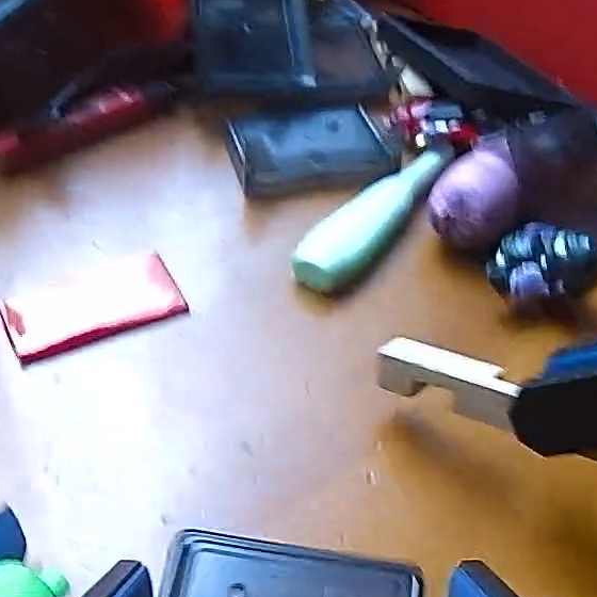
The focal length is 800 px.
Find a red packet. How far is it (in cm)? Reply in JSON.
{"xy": [124, 294], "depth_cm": 24.8}
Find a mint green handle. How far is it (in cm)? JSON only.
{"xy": [342, 245], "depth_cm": 25.6}
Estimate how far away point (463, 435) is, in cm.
22.4
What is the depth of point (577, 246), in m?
0.243
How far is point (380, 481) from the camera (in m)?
0.213
